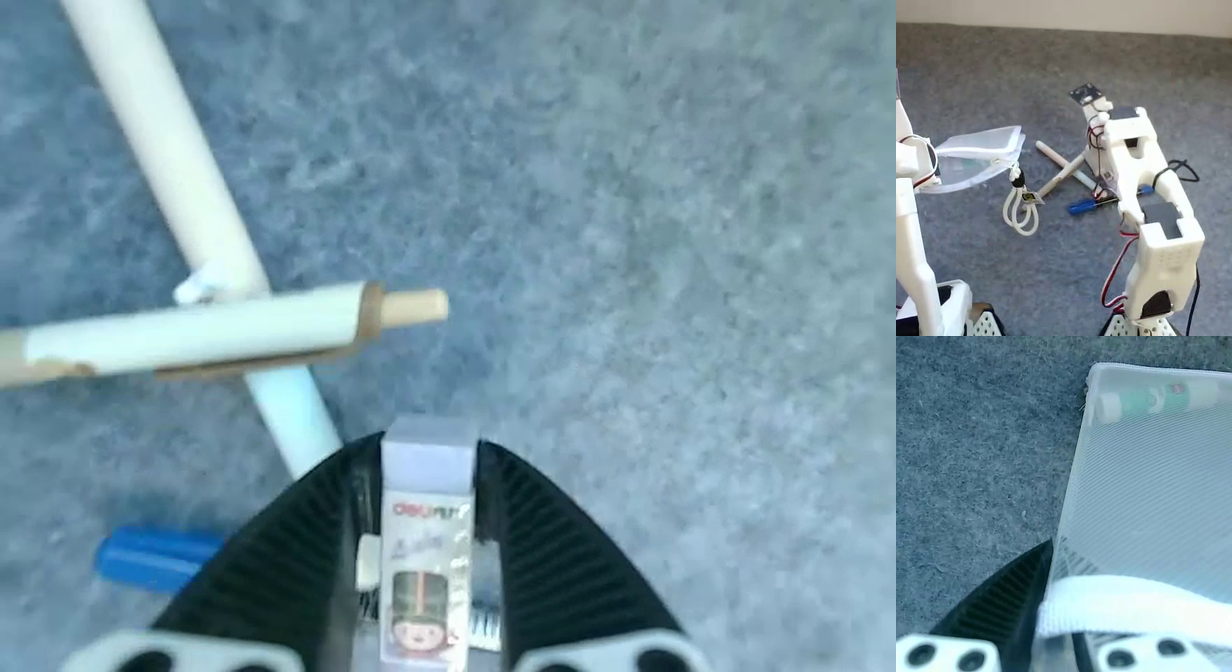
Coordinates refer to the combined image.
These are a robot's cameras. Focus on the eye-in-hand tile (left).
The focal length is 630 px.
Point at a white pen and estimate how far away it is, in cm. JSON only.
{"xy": [170, 140], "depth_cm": 11.0}
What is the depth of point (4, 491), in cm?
14.2
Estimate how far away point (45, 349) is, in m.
0.115
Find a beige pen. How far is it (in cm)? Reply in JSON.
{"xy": [197, 338], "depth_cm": 11.1}
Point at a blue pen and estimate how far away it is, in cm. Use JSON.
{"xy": [147, 556], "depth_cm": 13.8}
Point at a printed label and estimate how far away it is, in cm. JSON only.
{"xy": [423, 561], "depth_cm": 11.8}
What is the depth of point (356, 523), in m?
0.109
